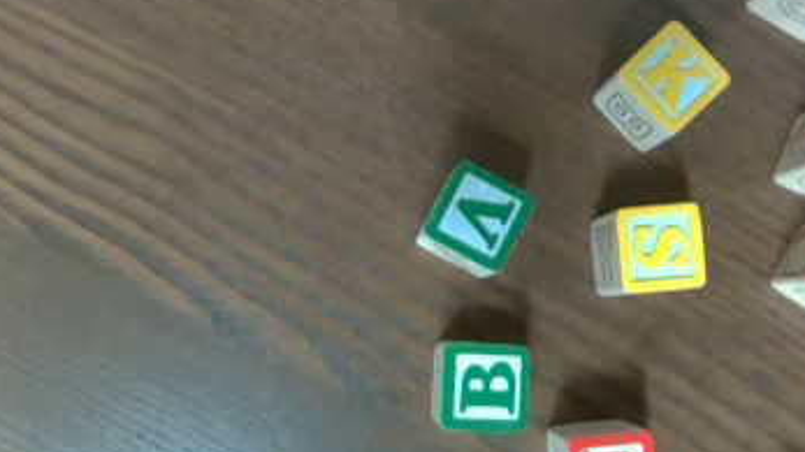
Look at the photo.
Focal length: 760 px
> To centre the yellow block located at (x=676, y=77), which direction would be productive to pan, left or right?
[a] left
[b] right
b
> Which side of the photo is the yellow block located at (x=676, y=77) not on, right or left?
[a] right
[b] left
b
